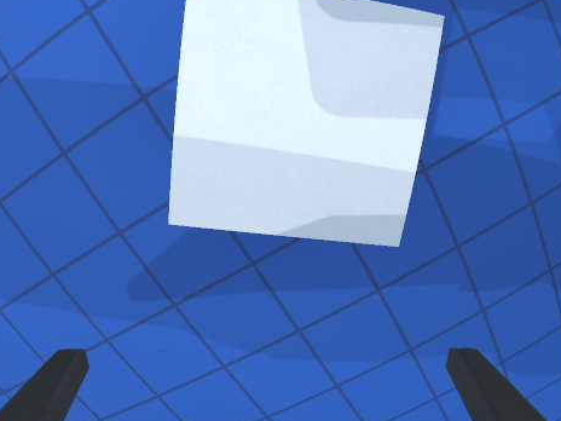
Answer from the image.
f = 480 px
lens-to-cube at [299, 111] distance ... 7.1 cm
depth reading for the point at [79, 150] ... 11.0 cm
lens-to-point at [241, 299] distance ... 12.6 cm
range to the point at [64, 281] ... 12.2 cm
the point at [96, 21] to the point at [150, 90] straight line ... 2.1 cm
